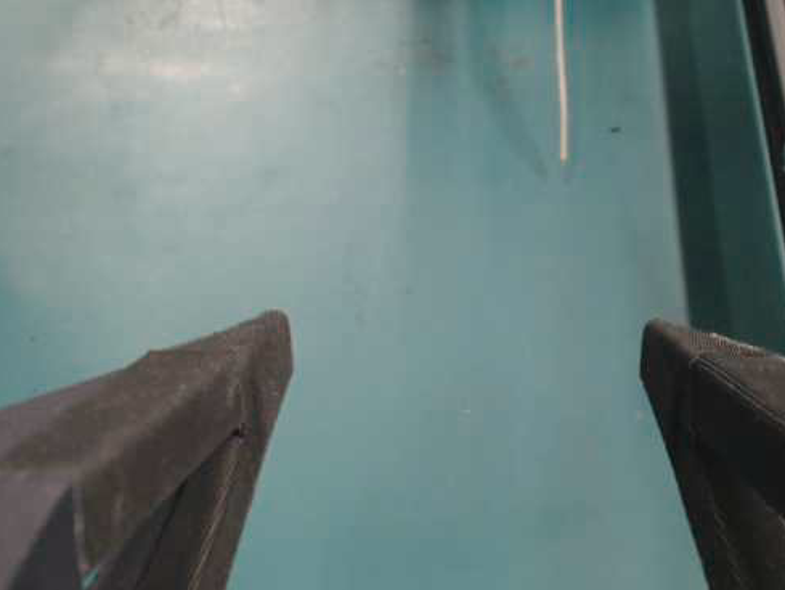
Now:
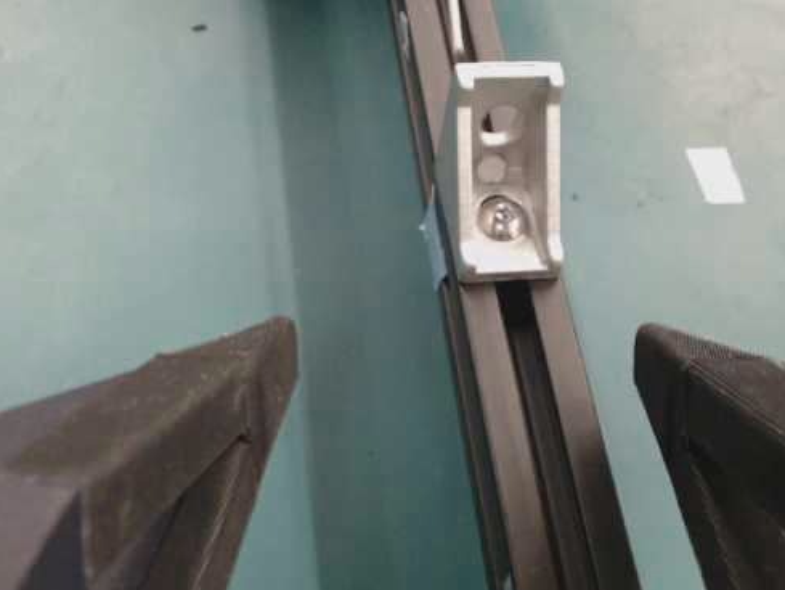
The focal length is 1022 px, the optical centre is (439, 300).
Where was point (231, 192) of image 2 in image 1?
[643, 255]
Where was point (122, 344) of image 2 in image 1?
[575, 355]
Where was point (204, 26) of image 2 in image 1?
[619, 128]
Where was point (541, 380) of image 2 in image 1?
out of view
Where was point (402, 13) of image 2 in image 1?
out of view
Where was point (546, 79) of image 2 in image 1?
out of view
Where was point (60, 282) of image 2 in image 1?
[531, 306]
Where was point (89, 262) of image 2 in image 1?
[549, 295]
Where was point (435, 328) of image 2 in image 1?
out of view
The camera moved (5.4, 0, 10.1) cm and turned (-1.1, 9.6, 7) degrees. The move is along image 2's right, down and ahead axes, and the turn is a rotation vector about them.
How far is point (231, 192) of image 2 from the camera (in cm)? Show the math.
In image 1: (643, 255)
Lens distortion: small
Corrected for the turn = (643, 255) rotated by (1.1, -9.6, -7) degrees = (462, 223)
Shift in x = 462 - 231 = 231 px
Pixels from centre = 462 - 439 = 23 px
Depth = (focal length × move right - pixels from centre × move ahead) / shift = (1022 × 5.4 - 23 × 10.1) / 231 = (5518.8 - 232.3) / 231 = 5286.5 / 231 = 22.9 cm
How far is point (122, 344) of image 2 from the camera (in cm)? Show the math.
In image 1: (575, 355)
Lens distortion: small
Corrected for the turn = (575, 355) rotated by (1.1, -9.6, -7) degrees = (408, 329)
Shift in x = 408 - 122 = 286 px
Pixels from centre = 408 - 439 = -31 px
Depth = (focal length × move right - pixels from centre × move ahead) / shift = (1022 × 5.4 - (-31) × 10.1) / 286 = (5518.8 - (-313.1)) / 286 = 5831.9 / 286 = 20.4 cm
